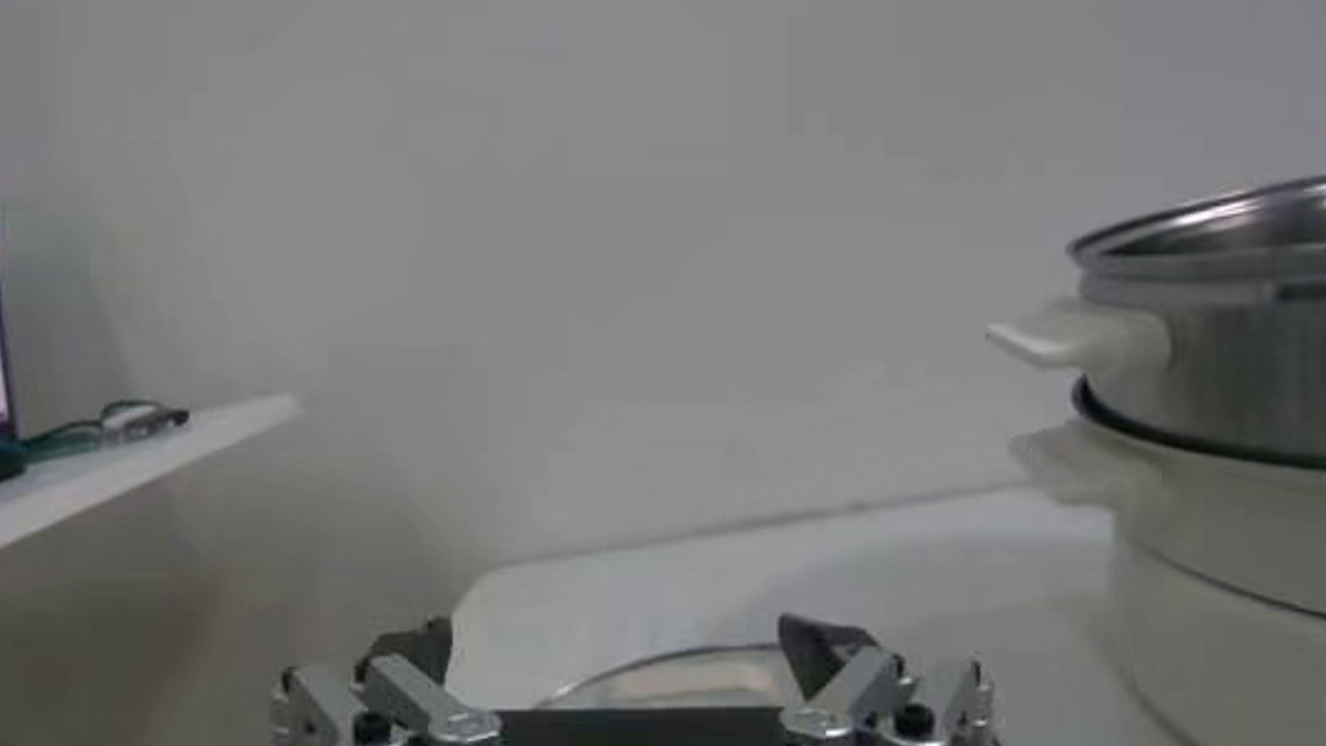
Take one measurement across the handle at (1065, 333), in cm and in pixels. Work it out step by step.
Physical size ≈ 7.4 cm
Edges: (997, 324), (1169, 349)
Size in pixels = √((1169 - 997)² + (349 - 324)²) = 174 px
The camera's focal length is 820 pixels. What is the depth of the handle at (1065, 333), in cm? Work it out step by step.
Depth = focal length · physical size / size in pixels = 820 · 7.4 / 174 = 34.9 cm
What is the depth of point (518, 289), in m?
0.72
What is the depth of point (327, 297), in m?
0.75
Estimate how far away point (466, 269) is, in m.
0.72
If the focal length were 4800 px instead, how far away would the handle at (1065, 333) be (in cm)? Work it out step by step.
Depth = focal length · physical size / size in pixels = 4800 · 7.4 / 174 = 204.1 cm
